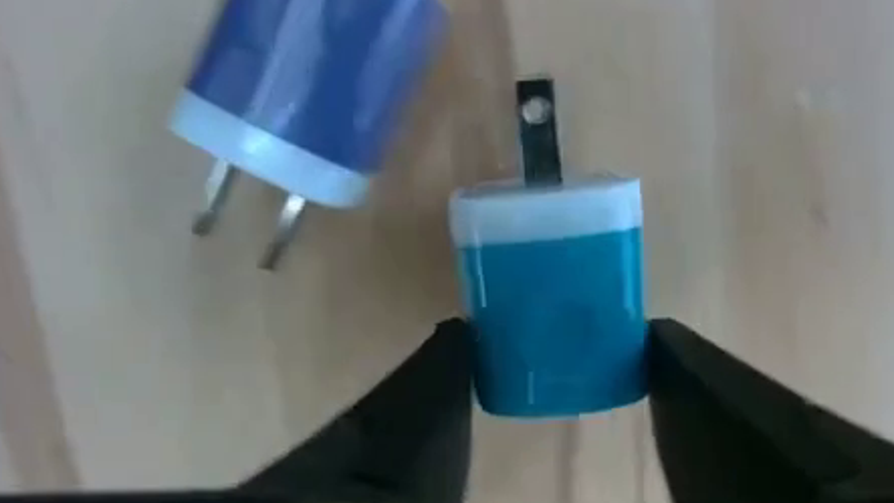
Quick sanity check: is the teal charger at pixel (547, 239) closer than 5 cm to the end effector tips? Yes
